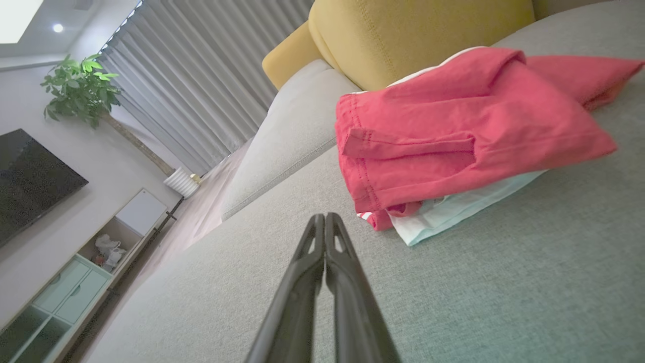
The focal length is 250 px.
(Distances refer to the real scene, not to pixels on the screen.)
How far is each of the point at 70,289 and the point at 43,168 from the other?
1.28 metres

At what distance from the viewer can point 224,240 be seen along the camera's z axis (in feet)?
1.36

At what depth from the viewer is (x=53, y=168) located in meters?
2.22

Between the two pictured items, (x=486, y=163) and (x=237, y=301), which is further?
(x=237, y=301)

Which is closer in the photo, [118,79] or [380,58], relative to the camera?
[380,58]

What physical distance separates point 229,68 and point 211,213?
7.551 ft

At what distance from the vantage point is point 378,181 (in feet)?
0.59

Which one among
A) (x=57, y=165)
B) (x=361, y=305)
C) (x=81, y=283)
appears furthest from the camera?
(x=57, y=165)

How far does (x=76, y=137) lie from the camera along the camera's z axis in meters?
2.66

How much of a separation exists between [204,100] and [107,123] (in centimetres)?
124.2

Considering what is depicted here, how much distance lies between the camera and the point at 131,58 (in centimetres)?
319.5

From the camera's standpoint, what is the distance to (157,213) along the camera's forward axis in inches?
103.98

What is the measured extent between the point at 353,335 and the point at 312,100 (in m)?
0.93

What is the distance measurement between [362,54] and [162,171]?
3.73 m

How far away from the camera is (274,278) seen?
0.25 meters

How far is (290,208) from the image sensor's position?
13.36 inches

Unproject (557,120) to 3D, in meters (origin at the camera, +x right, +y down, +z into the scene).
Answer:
(0.132, -0.046, 0.134)

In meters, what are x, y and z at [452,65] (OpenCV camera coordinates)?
(0.104, -0.109, 0.196)

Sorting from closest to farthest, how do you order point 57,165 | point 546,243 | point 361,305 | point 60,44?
point 361,305 → point 546,243 → point 57,165 → point 60,44

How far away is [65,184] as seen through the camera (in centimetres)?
226.0

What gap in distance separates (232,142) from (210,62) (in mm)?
1128

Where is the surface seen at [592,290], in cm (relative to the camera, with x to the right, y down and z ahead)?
(13.0, 4.3, 11.2)

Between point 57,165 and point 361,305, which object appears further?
point 57,165
